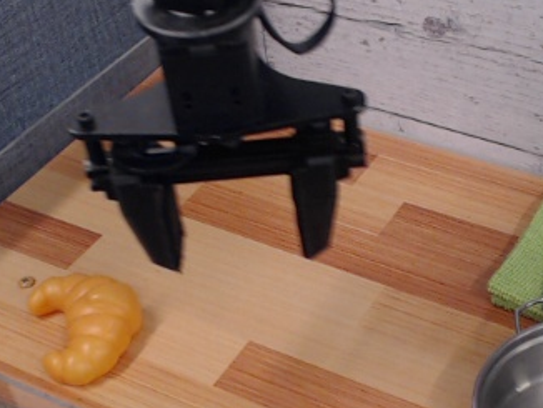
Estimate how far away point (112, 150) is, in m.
0.358
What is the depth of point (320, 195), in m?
0.370
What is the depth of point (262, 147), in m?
0.368
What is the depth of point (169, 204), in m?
0.390
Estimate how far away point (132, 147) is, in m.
0.359
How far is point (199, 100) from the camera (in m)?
0.338
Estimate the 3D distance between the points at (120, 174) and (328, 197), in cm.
7.4
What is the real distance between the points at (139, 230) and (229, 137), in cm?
5.5
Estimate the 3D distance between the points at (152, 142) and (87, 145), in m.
0.025
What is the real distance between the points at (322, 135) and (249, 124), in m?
0.028
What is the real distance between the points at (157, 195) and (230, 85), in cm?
5.4
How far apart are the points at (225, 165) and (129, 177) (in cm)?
3.5
